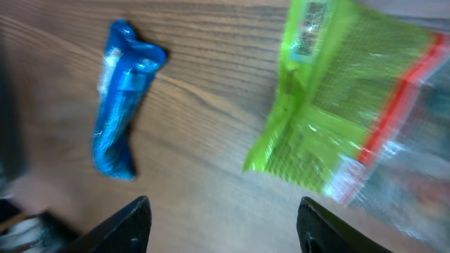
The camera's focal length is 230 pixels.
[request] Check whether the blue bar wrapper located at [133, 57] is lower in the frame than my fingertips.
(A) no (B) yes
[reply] (A)
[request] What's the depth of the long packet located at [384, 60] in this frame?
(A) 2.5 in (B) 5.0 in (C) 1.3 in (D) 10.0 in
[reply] (B)
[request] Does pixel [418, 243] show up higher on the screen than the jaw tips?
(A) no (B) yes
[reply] (A)
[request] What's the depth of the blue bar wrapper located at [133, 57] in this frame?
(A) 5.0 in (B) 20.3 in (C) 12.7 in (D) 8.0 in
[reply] (D)
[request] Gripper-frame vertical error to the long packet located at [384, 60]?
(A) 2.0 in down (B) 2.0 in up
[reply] (B)
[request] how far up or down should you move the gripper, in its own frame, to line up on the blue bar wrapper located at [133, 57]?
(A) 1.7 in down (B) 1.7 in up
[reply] (B)
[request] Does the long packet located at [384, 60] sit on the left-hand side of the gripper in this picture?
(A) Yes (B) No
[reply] (B)
